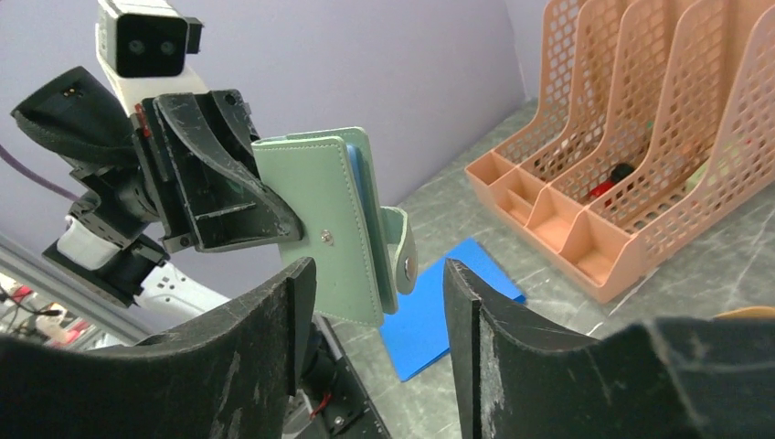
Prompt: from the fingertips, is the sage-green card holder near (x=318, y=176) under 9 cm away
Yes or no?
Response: yes

